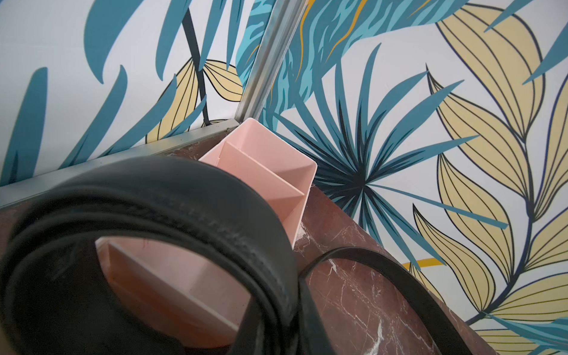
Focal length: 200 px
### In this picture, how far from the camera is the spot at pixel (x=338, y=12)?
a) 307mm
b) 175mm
a) 307mm

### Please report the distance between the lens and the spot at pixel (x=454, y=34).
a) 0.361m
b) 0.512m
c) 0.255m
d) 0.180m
c) 0.255m

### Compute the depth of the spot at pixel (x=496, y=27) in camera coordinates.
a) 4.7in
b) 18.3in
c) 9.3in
c) 9.3in

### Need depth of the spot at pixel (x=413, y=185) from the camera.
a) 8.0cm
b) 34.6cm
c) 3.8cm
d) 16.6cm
b) 34.6cm

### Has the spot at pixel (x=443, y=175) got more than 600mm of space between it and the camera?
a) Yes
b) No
b) No

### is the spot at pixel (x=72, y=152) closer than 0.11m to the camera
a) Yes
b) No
b) No

